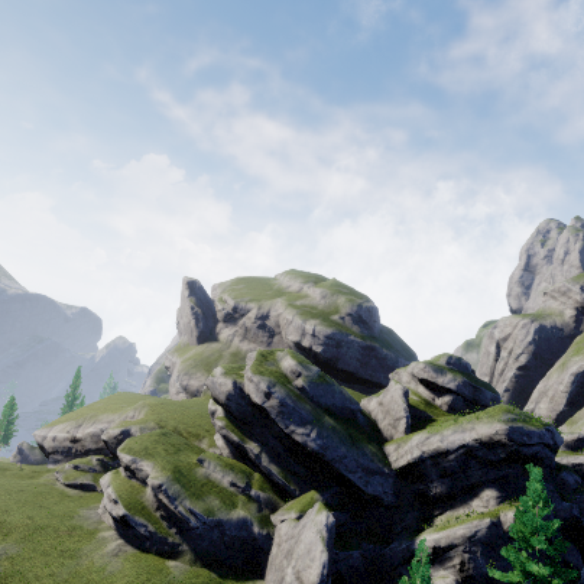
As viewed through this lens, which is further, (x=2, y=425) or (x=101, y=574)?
(x=2, y=425)

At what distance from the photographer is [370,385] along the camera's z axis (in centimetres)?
6457

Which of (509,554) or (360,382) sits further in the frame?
(360,382)

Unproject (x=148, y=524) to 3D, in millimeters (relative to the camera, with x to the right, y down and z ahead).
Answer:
(-10317, 16552, 34633)

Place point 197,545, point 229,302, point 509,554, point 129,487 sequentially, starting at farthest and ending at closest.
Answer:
point 229,302
point 129,487
point 197,545
point 509,554

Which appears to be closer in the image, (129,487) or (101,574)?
(101,574)

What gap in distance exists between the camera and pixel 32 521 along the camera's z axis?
35.3 m

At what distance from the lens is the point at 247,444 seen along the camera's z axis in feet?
132

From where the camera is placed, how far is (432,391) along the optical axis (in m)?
44.8

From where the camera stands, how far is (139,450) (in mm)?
39542

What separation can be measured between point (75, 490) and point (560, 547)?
37.9 meters

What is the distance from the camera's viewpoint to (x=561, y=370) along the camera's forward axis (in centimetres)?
6340

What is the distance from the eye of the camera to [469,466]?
33.5 m

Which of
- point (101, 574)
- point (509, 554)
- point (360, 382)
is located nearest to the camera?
point (509, 554)

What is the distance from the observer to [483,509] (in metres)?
32.4

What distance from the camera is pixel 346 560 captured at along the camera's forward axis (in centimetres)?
3433

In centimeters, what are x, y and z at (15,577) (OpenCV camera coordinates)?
(-1693, 1737, 2977)

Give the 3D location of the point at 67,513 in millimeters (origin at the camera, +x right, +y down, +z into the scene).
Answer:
(-17552, 17230, 37615)

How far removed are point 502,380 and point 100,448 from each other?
55609 millimetres

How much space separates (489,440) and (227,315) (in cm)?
4934

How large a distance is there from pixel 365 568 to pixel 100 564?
60.2ft

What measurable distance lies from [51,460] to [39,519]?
68.6 feet

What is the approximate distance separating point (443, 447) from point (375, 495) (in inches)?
245
